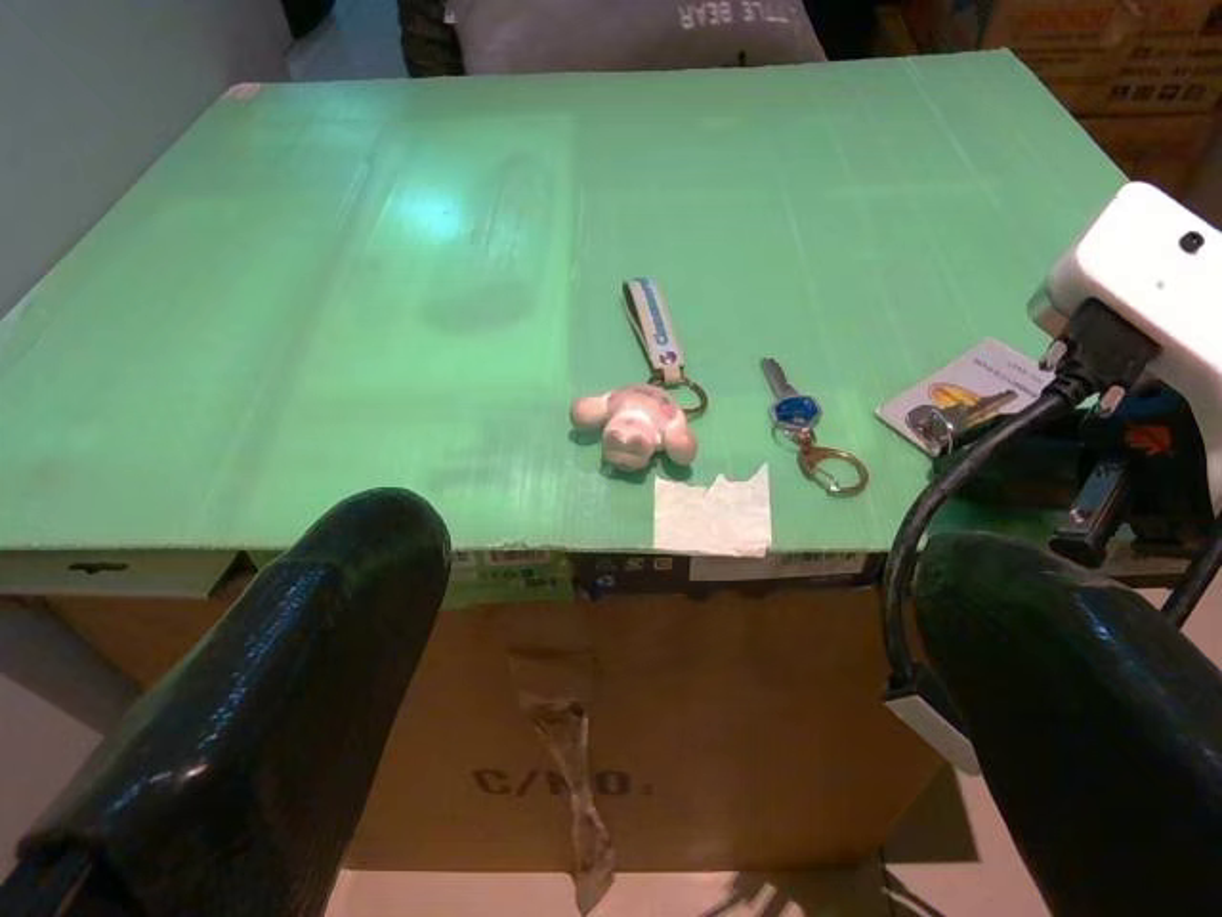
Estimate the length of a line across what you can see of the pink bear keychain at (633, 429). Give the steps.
Real size ≈ 3.4 cm
Opposite edges: (629, 387), (638, 469)
Size in the image = √((638 - 629)² + (469 - 387)²) = 82 px
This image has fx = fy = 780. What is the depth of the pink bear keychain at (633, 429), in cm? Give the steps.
Distance from the camera = focal length · real size / size in the image = 780 · 3.4 / 82 = 32.3 cm
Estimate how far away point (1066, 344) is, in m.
0.217
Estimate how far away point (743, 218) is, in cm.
44.6
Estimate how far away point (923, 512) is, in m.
0.239
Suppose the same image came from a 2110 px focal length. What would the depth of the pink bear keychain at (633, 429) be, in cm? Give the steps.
Distance from the camera = focal length · real size / size in the image = 2110 · 3.4 / 82 = 87.5 cm
